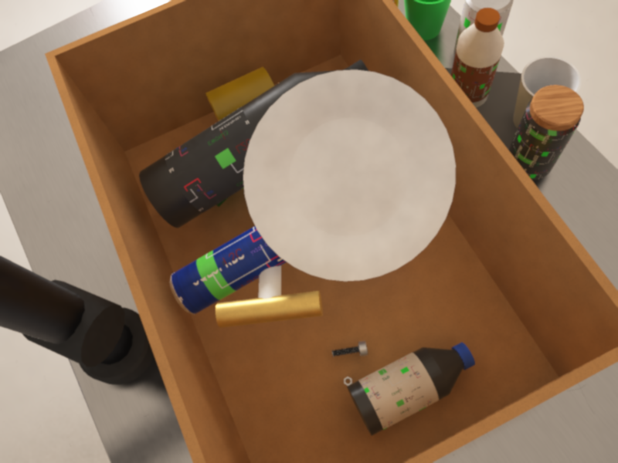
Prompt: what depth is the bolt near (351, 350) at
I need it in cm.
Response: 70 centimetres

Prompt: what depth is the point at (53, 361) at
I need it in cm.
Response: 137 centimetres

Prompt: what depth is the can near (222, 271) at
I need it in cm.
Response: 61 centimetres

